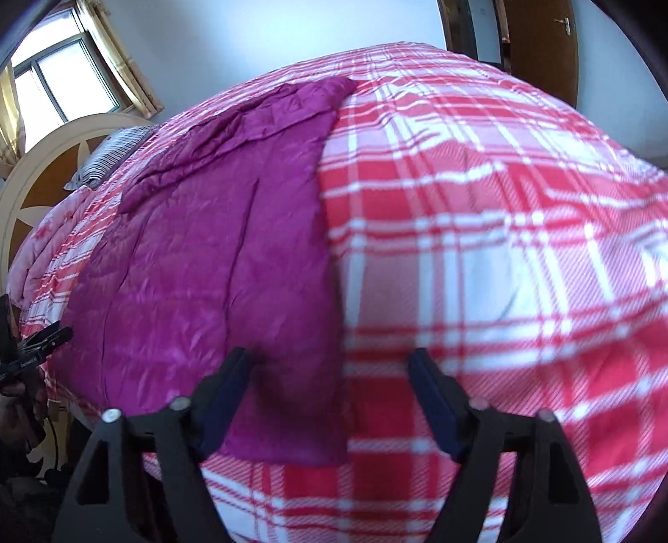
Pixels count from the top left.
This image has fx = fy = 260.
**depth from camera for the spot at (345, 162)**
The depth is 7.8 in.

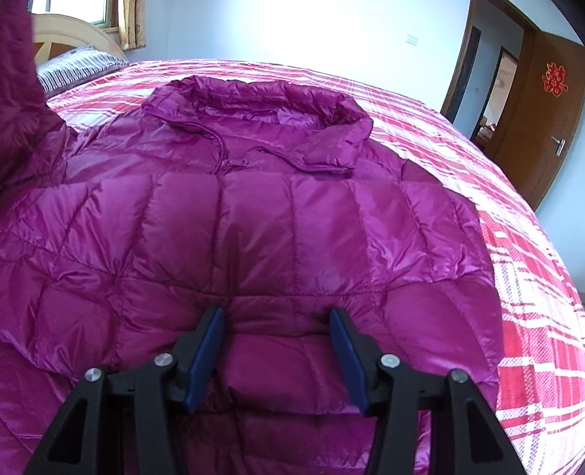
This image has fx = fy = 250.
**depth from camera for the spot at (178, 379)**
The depth is 2.4 in.

